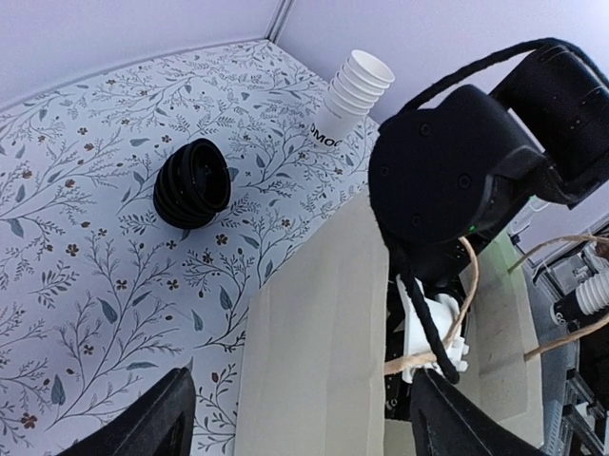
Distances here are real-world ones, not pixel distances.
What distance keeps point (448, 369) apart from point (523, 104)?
0.152m

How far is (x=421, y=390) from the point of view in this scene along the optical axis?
0.282 feet

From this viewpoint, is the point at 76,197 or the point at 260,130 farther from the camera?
the point at 260,130

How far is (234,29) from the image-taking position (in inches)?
29.10

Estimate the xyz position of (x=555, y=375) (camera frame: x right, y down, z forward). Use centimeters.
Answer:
(60.1, 36.1, 54.7)

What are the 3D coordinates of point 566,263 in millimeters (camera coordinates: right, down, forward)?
(847, 128, 794)

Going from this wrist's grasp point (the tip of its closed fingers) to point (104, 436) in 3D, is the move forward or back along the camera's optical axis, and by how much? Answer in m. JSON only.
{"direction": "back", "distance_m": 0.042}

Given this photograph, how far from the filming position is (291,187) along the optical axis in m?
0.530

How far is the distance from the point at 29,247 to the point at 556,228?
1.054m

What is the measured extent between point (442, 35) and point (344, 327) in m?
0.733

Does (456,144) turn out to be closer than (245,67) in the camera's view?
Yes

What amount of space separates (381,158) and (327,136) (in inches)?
18.64

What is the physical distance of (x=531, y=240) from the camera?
2.365 ft

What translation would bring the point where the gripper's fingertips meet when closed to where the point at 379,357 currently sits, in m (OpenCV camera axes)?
(0.036, 0.012, 0.048)

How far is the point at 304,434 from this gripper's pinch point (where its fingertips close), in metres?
0.105

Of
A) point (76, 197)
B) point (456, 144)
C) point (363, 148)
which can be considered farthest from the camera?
point (363, 148)

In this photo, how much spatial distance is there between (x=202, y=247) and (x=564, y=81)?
405mm

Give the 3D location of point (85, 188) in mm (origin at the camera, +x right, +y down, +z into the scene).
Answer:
(-296, -48, 374)

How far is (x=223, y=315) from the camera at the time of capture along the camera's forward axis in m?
0.366

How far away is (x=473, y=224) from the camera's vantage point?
11.9 cm

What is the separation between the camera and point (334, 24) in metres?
0.755

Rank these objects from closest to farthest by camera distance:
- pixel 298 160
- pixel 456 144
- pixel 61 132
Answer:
pixel 456 144, pixel 61 132, pixel 298 160

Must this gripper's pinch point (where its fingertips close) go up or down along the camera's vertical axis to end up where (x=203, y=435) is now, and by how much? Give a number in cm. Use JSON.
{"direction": "down", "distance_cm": 17.1}

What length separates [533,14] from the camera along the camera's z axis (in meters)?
0.472

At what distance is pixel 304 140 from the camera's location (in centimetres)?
61.6

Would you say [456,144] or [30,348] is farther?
[30,348]

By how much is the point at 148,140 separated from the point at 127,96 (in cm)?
12.6
